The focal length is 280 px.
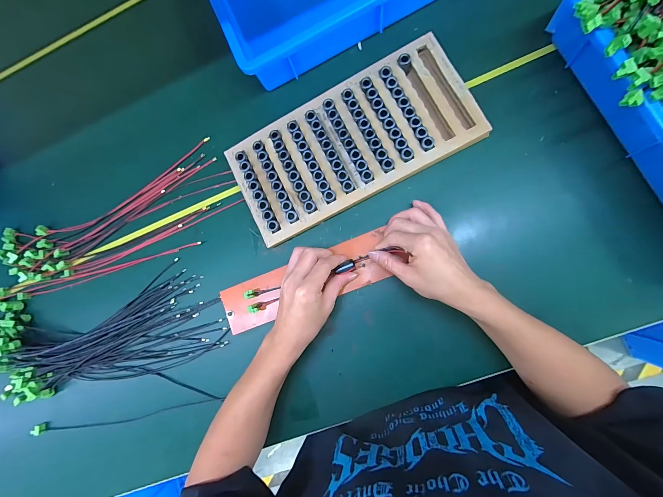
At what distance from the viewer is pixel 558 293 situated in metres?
0.393

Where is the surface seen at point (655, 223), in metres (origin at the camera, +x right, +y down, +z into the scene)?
(0.414, -0.032, 0.363)

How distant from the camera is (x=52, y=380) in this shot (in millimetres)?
472

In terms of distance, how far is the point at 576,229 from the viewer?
38.7 centimetres

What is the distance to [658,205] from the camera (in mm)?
359

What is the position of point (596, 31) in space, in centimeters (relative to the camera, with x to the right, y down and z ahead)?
(30.6, -25.0, 32.7)

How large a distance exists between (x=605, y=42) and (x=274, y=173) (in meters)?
0.429

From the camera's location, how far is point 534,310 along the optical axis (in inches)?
15.44

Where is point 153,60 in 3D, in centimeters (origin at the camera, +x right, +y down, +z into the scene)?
(-36.3, -38.3, 57.9)

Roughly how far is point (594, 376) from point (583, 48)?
15.36 inches

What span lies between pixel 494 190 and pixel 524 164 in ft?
0.169

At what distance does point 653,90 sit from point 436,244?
27.8 centimetres

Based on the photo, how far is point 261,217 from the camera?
434mm

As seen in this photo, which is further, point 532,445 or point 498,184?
point 498,184

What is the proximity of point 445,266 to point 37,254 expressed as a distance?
681 millimetres

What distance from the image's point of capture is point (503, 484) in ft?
0.726

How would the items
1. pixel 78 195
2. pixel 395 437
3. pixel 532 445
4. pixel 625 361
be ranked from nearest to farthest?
pixel 532 445 → pixel 395 437 → pixel 78 195 → pixel 625 361

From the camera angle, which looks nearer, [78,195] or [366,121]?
[366,121]

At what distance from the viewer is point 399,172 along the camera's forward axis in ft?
1.338

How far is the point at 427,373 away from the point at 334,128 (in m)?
0.382

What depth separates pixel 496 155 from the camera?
41.0 centimetres

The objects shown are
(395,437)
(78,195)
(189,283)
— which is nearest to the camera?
(395,437)

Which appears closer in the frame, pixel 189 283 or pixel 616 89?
pixel 616 89
